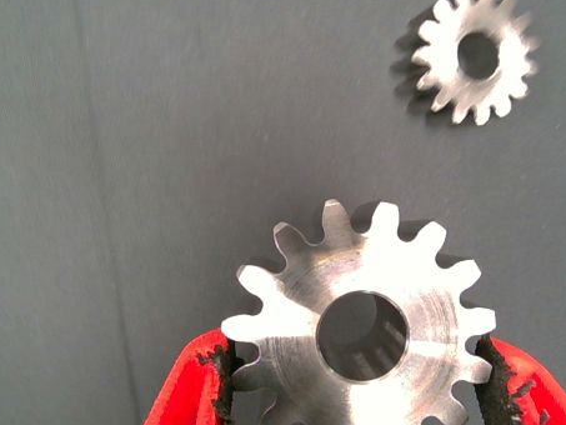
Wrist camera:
Is the point at (90, 404) less than 11 cm away from where the picture was taken?
nope
Let me know the depth of the point at (213, 423). Round it. Reply in plain English.
The camera is 7 cm from the point at (213, 423).
What depth would a depth sensor at the camera report for the point at (105, 103)? Round it. Reply in plain English.
The camera is 17 cm from the point at (105, 103).
Please report the distance between the lens and the point at (357, 25). Round it. Reply in plain English.
17 cm, roughly.
